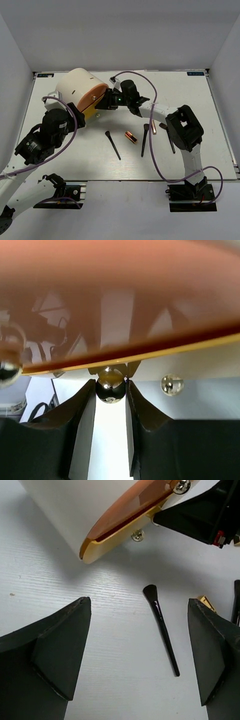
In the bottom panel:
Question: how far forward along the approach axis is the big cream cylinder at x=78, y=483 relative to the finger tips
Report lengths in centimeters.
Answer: approximately 12.7 cm

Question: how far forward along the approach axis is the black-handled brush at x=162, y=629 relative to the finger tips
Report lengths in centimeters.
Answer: approximately 11.8 cm

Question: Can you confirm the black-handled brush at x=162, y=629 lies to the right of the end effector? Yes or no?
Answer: yes

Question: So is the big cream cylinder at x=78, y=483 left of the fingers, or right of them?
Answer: left

